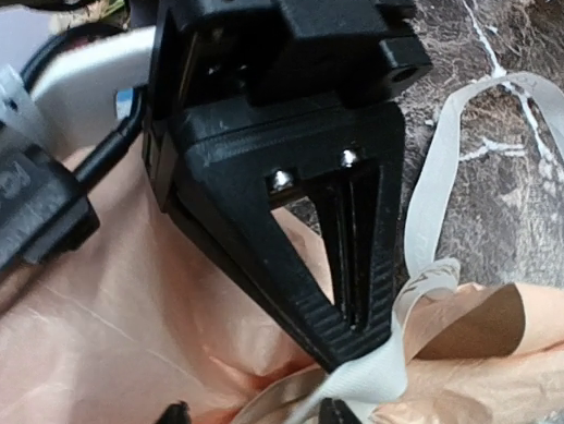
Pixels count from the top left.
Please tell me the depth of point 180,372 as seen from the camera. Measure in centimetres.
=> ~13.2 cm
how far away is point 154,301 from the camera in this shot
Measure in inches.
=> ~5.4 in
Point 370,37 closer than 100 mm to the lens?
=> yes
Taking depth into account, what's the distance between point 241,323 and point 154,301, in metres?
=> ~0.042 m
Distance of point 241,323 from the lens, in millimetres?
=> ~159 mm
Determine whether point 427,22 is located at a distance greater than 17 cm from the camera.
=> yes
